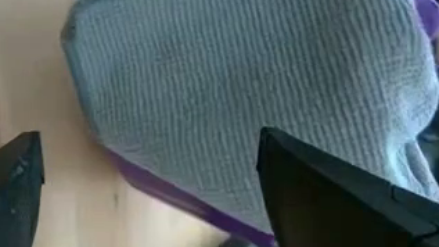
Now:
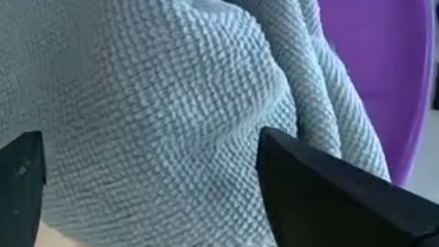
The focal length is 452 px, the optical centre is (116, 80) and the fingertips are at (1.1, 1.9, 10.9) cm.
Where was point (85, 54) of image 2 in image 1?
[323, 53]
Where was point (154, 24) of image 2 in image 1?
[403, 35]
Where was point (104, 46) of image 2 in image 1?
[352, 47]
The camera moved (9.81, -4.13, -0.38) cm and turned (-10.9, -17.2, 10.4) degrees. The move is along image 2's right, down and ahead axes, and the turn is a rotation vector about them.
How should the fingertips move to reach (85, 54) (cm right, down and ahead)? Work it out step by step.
Match in image 1: (323, 53)
Lens distortion: small
Without the rotation = (323, 53) rotated by (10.9, 17.2, -10.4) degrees = (514, -114)
Shift in x = 514 - 85 = 429 px
Pixels from centre = 514 - 116 = 398 px
Depth = (focal length * move right - pixels from centre * move ahead) / shift = (452 * 9.81 - 398 * (-0.38)) / 429 = (4434.12 - (-151.24)) / 429 = 4585.36 / 429 = 10.7 cm
Right of the camera = (x - centre x) * depth / focal length = (85 - 116) * 10.7 / 452 = -0.7 cm
Down from the camera = (y - centre y) * depth / focal length = (54 - 80) * 10.7 / 452 = -0.6 cm
From the fingertips = (right, down, depth) - fingertips = (-0.7, -0.6, 10.7) - (1.1, 1.9, 10.9) = (-1.8, -2.5, -0.2) cm
Between the fingers? no
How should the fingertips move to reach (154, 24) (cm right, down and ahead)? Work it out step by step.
Match in image 1: (403, 35)
Lens distortion: small
Without the rotation = (403, 35) rotated by (10.9, 17.2, -10.4) degrees = (646, -171)
Shift in x = 646 - 154 = 492 px
Pixels from centre = 646 - 116 = 530 px
Depth = (focal length * move right - pixels from centre * move ahead) / shift = (452 * 9.81 - 530 * (-0.38)) / 492 = (4434.12 - (-201.4)) / 492 = 4635.52 / 492 = 9.4 cm
Right of the camera = (x - centre x) * depth / focal length = (154 - 116) * 9.4 / 452 = 0.8 cm
Down from the camera = (y - centre y) * depth / focal length = (24 - 80) * 9.4 / 452 = -1.2 cm
From the fingertips = (right, down, depth) - fingertips = (0.8, -1.2, 9.4) - (1.1, 1.9, 10.9) = (-0.3, -3.1, -1.5) cm
Between the fingers? no
